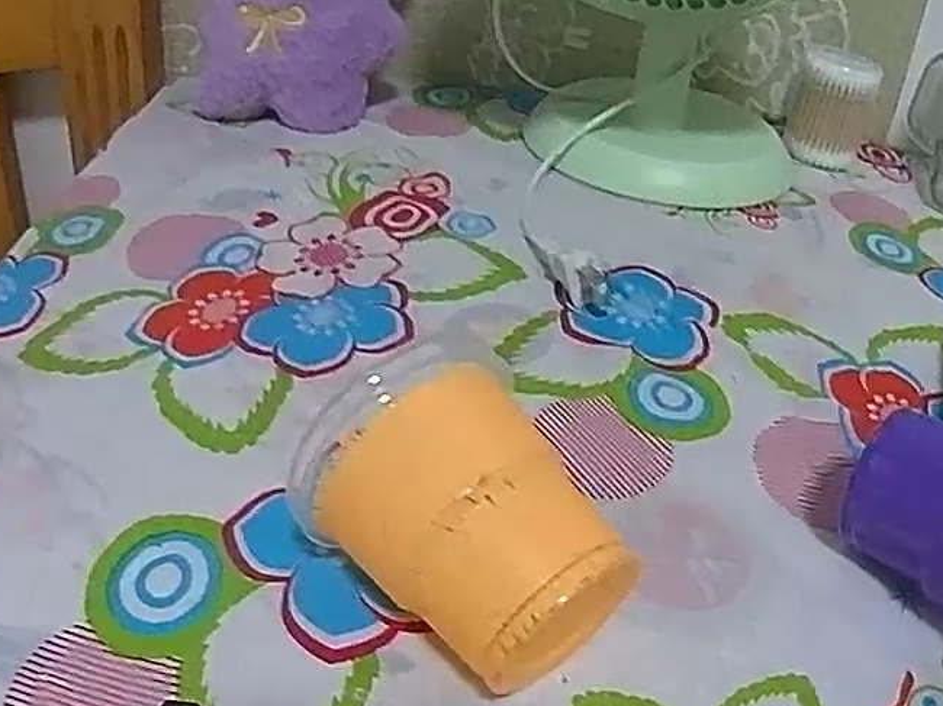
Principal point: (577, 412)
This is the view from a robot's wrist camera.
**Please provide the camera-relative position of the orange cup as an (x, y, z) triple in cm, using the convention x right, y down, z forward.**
(-3.1, 1.8, 22.2)

